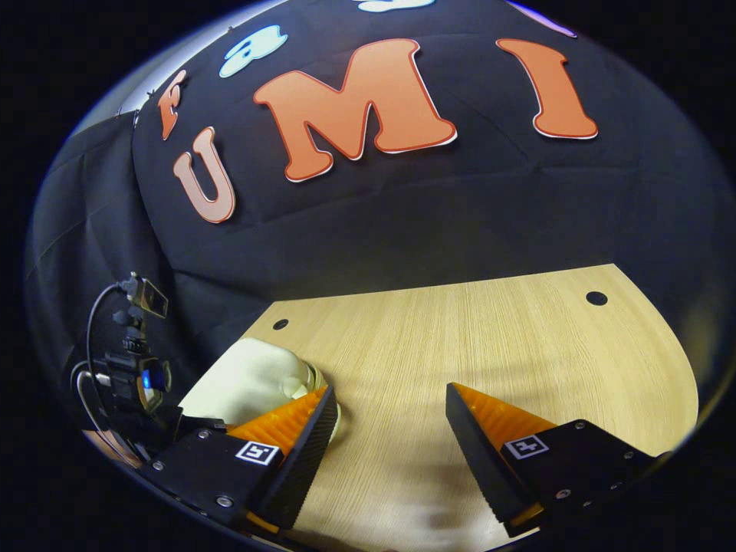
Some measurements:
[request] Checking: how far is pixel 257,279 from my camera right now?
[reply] Close to 734mm.
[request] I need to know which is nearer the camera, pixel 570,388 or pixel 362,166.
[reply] Pixel 570,388 is the nearer one.
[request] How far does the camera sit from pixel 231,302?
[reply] Around 858mm.
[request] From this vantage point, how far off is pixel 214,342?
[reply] Depth: 856mm.
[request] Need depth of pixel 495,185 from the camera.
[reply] About 413mm from the camera.
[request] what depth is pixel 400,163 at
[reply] I'd say 434mm.
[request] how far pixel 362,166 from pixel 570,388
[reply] That's roughly 570mm.
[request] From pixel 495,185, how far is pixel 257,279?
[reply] Roughly 696mm.
